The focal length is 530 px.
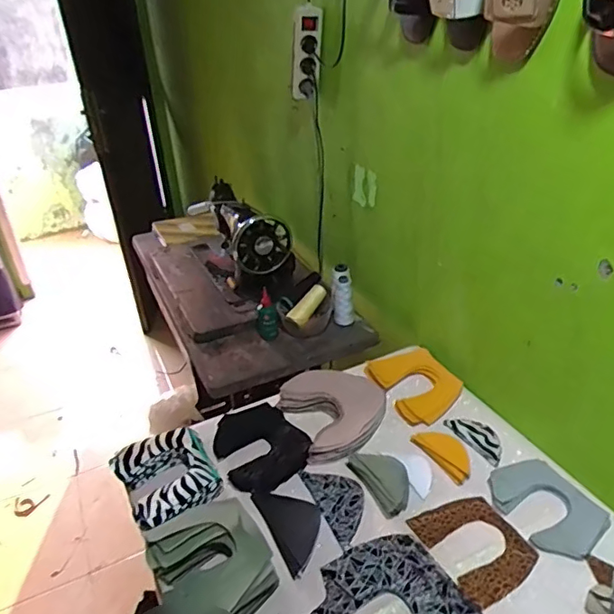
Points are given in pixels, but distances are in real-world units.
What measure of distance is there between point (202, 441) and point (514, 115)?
0.69 meters

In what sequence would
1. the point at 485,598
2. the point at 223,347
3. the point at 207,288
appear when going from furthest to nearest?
the point at 207,288 > the point at 223,347 > the point at 485,598

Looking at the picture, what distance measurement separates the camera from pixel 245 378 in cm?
107.5

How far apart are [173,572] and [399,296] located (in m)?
0.67

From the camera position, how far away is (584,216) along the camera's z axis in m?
0.67

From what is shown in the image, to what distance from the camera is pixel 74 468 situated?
6.092ft

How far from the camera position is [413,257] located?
1.06 m

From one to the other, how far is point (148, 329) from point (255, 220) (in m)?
1.30

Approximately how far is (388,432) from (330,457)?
11.2 centimetres

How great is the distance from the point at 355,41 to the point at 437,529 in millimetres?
844

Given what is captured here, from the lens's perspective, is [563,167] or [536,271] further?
[536,271]

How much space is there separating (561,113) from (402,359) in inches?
20.67

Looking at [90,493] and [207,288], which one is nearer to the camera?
[207,288]

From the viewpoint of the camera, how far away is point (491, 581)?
675 mm

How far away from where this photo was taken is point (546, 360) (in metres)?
0.80

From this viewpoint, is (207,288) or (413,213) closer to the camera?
(413,213)

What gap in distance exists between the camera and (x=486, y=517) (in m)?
0.75

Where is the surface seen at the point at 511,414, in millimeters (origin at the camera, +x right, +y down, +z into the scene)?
(342, 181, 889)

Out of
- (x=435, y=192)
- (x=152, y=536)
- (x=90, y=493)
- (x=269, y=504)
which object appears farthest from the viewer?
(x=90, y=493)

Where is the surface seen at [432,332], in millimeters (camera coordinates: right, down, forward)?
(244, 50, 1035)

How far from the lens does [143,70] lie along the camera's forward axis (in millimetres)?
2276

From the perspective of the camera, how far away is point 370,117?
1064 millimetres

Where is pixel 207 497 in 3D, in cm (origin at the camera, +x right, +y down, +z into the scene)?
(-14.9, 28.3, 79.2)
